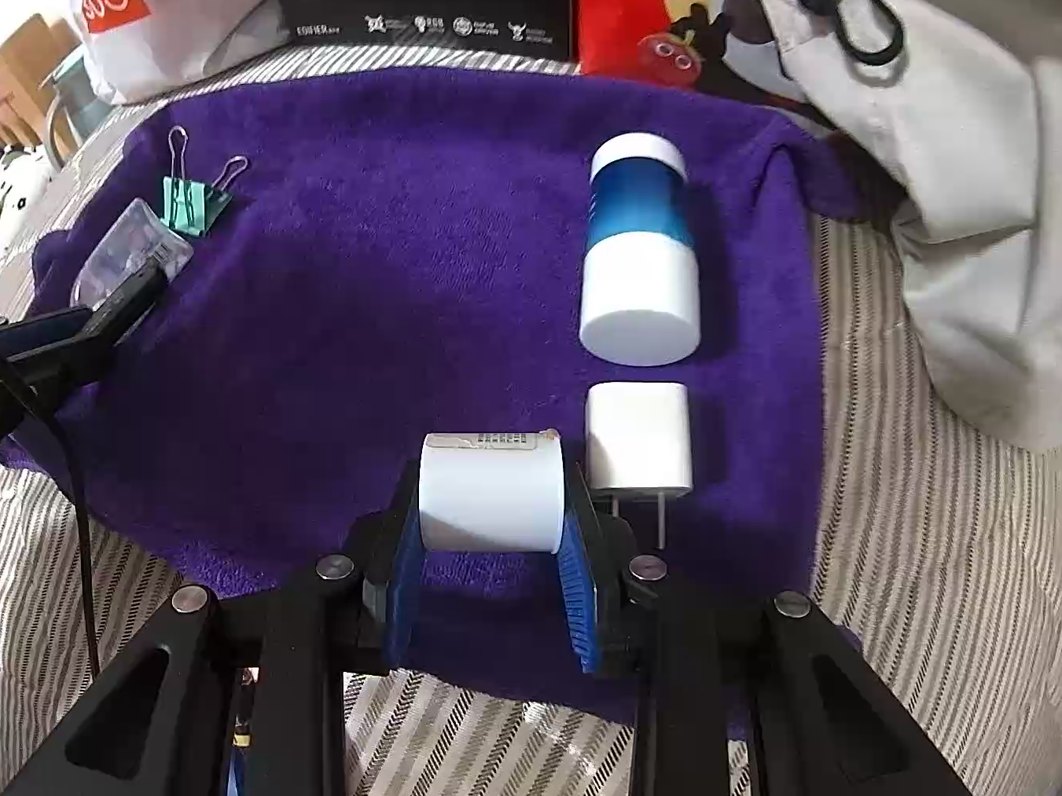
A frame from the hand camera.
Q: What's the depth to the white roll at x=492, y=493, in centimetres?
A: About 9.9 cm
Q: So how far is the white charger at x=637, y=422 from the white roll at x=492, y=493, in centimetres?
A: About 4.3 cm
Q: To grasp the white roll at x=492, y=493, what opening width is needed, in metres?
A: About 0.031 m
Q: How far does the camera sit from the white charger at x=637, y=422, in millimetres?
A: About 118 mm
